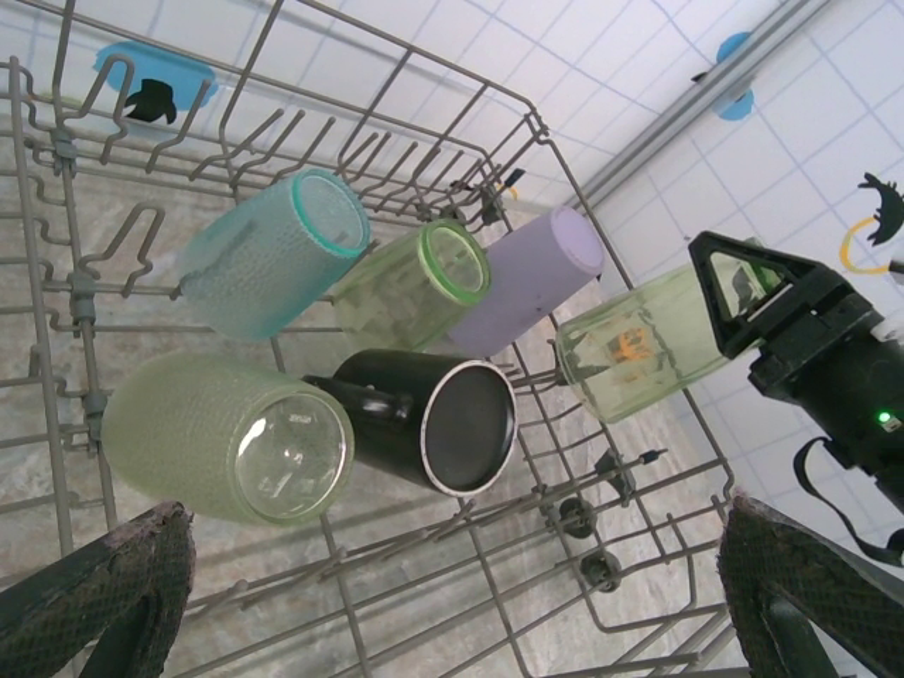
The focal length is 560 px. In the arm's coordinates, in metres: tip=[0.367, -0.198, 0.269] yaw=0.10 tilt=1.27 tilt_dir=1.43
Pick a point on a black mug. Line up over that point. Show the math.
Black mug: at (424, 415)
Where the gripper would land: below the image
Gap right in the image ≈ 0.080 m
Gap up in the image ≈ 0.124 m
Image right, in the arm's axes = (cos(yaw), sin(yaw)) = (cos(0.10), sin(0.10)) = (0.995, 0.100)
Image up, in the arm's axes = (-sin(yaw), cos(yaw)) = (-0.100, 0.995)
Move = gap right × image right + gap up × image up = 0.080 × (0.995, 0.100) + 0.124 × (-0.100, 0.995) = (0.067, 0.131) m
New position = tip + move = (0.367, -0.198) + (0.067, 0.131) = (0.434, -0.067) m
Length of the move = √(0.067² + 0.131²) = 0.147 m
Already lined up (within 0.02 m)? 0.147 ≥ 0.02, so no
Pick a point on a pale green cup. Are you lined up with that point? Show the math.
Pale green cup: at (636, 353)
Where the gripper would land: below the image
Gap right in the image ≈ 0.209 m
Gap up in the image ≈ 0.193 m
Image right, in the arm's axes = (cos(yaw), sin(yaw)) = (cos(0.10), sin(0.10)) = (0.995, 0.100)
Image up, in the arm's axes = (-sin(yaw), cos(yaw)) = (-0.100, 0.995)
Move = gap right × image right + gap up × image up = 0.209 × (0.995, 0.100) + 0.193 × (-0.100, 0.995) = (0.189, 0.213) m
New position = tip + move = (0.367, -0.198) + (0.189, 0.213) = (0.556, 0.015) m
Length of the move = √(0.189² + 0.213²) = 0.285 m
Lined up (within 0.02 m)? 0.285 ≥ 0.02, so no
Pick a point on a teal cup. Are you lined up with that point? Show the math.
Teal cup: at (276, 254)
Where the gripper would land: below the image
Gap right in the image ≈ -0.016 m
Gap up in the image ≈ 0.190 m
Image right, in the arm's axes = (cos(yaw), sin(yaw)) = (cos(0.10), sin(0.10)) = (0.995, 0.100)
Image up, in the arm's axes = (-sin(yaw), cos(yaw)) = (-0.100, 0.995)
Move = gap right × image right + gap up × image up = -0.016 × (0.995, 0.100) + 0.190 × (-0.100, 0.995) = (-0.035, 0.187) m
New position = tip + move = (0.367, -0.198) + (-0.035, 0.187) = (0.332, -0.011) m
Length of the move = √((-0.035)² + 0.187²) = 0.190 m
Lined up (within 0.02 m)? 0.190 ≥ 0.02, so no
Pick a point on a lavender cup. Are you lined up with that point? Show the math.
Lavender cup: at (536, 276)
Where the gripper would land: below the image
Gap right in the image ≈ 0.163 m
Gap up in the image ≈ 0.268 m
Image right, in the arm's axes = (cos(yaw), sin(yaw)) = (cos(0.10), sin(0.10)) = (0.995, 0.100)
Image up, in the arm's axes = (-sin(yaw), cos(yaw)) = (-0.100, 0.995)
Move = gap right × image right + gap up × image up = 0.163 × (0.995, 0.100) + 0.268 × (-0.100, 0.995) = (0.135, 0.283) m
New position = tip + move = (0.367, -0.198) + (0.135, 0.283) = (0.502, 0.085) m
Length of the move = √(0.135² + 0.283²) = 0.314 m
Lined up (within 0.02 m)? 0.314 ≥ 0.02, so no
